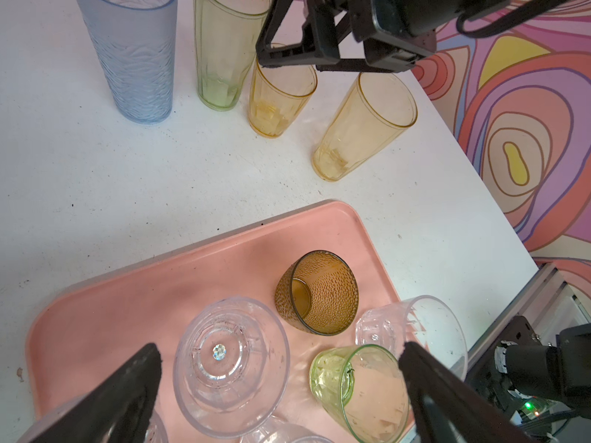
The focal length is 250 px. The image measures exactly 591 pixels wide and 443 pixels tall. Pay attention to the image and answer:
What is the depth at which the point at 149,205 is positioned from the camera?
0.275m

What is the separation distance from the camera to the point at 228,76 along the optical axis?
0.305m

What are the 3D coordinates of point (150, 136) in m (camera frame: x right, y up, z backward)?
(-0.185, 0.102, -0.303)

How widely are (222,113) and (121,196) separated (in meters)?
0.177

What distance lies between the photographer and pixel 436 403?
0.075 meters

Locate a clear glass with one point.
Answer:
[231, 364]

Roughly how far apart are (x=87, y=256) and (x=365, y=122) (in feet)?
1.051

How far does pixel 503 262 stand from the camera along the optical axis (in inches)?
19.86

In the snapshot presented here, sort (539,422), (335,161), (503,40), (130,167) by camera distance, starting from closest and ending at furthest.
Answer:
(130,167), (335,161), (539,422), (503,40)

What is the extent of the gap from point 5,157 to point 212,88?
8.98 inches

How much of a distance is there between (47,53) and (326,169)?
381mm

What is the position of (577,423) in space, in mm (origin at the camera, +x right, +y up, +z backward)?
(440, -297, -423)

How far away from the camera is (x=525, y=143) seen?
55.3 centimetres

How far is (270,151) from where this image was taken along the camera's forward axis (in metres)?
0.372

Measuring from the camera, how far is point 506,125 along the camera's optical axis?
56.9cm

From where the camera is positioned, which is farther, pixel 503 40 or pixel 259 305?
pixel 503 40

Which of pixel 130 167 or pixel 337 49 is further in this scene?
pixel 130 167

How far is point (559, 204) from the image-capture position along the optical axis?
1.770 ft
